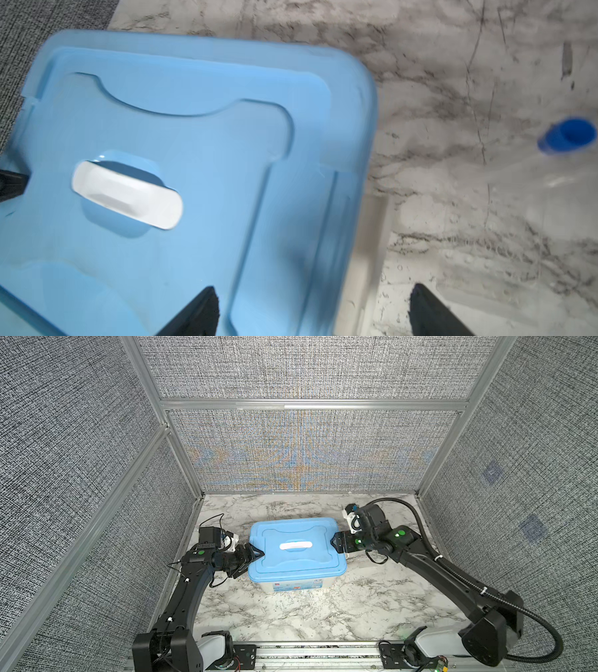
Prompt: Exercise: find the lateral displacement from the fingertips to the blue cap at pixel (566,134). Reply in plain English.
Response: In the left-right direction, the blue cap at pixel (566,134) is displaced from the claw by 0.134 meters right.

Prompt: In the hand cam, gripper up or down to aim squarely at the blue cap at pixel (566,134)? Reply in plain English.
Response: In image space, the end effector points at the blue cap at pixel (566,134) after moving up.

Prompt: How far in front of the tool tip does the blue cap at pixel (566,134) sit along the gripper's pointing direction, ignoring sideways offset? Reply in plain English.
Response: Ignoring sideways offset, the blue cap at pixel (566,134) is ahead of the fingertips along the tool axis by 0.048 meters.

